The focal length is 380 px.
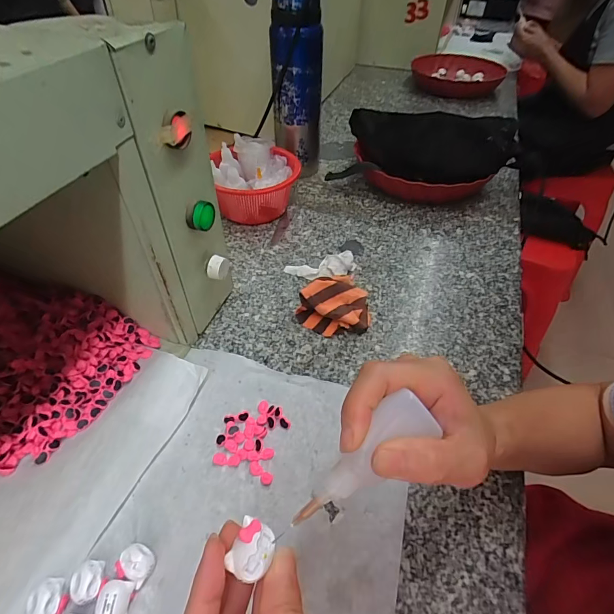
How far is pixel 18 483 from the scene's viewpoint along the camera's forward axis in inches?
12.30

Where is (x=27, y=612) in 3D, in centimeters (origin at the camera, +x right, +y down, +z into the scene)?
(-19.1, 20.8, 26.2)

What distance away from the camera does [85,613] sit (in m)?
0.267

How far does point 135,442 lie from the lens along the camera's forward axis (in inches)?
13.56

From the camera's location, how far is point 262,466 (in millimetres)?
343

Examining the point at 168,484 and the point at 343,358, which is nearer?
the point at 168,484

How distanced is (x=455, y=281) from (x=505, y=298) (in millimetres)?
64

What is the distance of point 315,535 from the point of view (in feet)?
1.010

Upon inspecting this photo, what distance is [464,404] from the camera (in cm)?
20.9

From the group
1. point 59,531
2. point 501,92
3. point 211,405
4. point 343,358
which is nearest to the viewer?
point 59,531

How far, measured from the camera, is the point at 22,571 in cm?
27.8

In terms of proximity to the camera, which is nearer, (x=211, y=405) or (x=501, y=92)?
(x=211, y=405)

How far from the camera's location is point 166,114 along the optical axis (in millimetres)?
290

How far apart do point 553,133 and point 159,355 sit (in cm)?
125.1

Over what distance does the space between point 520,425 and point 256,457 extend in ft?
0.711

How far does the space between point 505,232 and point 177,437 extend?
0.546m

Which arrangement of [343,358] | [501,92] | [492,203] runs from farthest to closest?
[501,92] > [492,203] > [343,358]

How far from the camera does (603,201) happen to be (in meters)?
1.289

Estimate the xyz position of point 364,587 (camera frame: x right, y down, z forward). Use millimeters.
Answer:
(43, 208, 284)

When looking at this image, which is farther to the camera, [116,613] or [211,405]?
[211,405]

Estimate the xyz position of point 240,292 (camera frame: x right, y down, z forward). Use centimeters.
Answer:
(-8.7, -1.8, 49.9)

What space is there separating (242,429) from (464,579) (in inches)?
8.44

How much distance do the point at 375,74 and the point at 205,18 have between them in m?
0.623
